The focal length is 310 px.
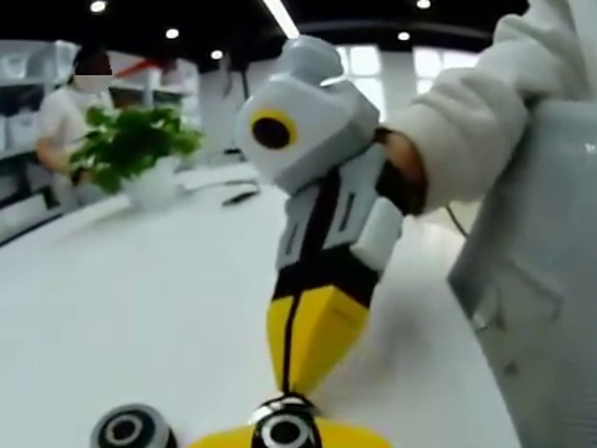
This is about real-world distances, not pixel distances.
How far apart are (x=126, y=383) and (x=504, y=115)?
34.9 cm

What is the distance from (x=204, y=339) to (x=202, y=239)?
0.825 feet

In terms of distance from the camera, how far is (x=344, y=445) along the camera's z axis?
7.6 centimetres

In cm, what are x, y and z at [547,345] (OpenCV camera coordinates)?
(18.3, 7.6, 16.1)

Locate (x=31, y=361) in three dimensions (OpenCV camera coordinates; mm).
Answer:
(-227, 104, 174)

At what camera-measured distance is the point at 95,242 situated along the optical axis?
0.52 meters

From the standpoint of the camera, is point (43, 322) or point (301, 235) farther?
point (43, 322)

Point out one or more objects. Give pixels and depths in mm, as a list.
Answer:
- wheel (288,441): 107 mm
- potted plant (136,149): 684 mm

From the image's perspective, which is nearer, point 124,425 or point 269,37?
point 124,425

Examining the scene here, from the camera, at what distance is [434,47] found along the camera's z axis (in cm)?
429.3

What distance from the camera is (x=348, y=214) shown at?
0.500 feet

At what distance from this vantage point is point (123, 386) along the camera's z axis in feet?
0.52

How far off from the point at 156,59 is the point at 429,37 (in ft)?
13.48

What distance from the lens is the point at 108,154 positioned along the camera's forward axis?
663mm

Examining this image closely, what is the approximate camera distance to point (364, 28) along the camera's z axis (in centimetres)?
432.7

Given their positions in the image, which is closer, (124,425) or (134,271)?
(124,425)

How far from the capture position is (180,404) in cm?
14.6

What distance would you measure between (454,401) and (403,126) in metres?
0.18
